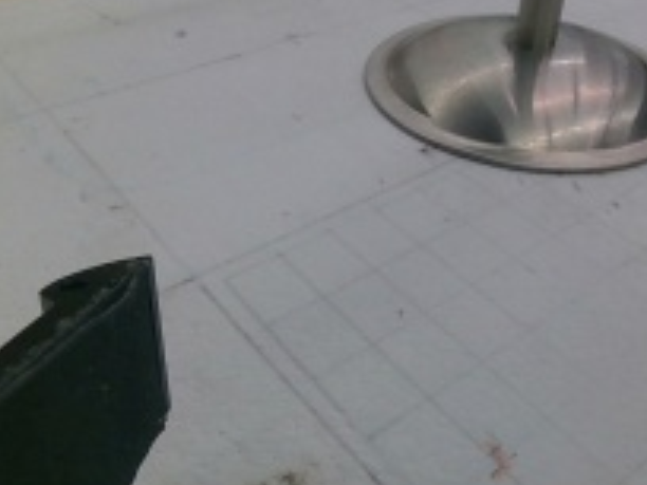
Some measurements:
Operator: Which one is less deep in the scene, pixel (429, 188) or pixel (423, 426)?
Robot: pixel (423, 426)
Operator: Looking at this photo, what's the depth of pixel (534, 210)?
Robot: 24.1 centimetres
Operator: Please tell me whether pixel (245, 137) or pixel (588, 366) is farther from the camera.
Robot: pixel (245, 137)
